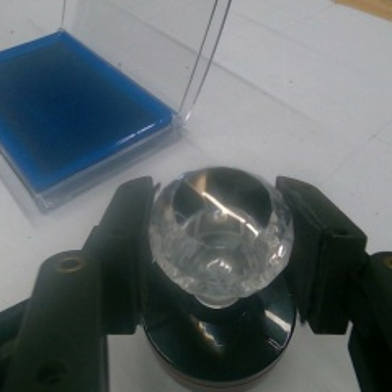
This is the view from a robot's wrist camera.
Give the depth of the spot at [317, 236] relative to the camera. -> Maybe 7.8 cm.
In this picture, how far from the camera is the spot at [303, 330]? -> That's 13.4 cm.
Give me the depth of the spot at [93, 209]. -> Depth: 17.1 cm.
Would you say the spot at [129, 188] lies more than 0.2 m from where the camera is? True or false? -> False
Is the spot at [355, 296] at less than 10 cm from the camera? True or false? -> True
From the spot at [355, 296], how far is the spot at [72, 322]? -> My estimate is 5.5 cm.
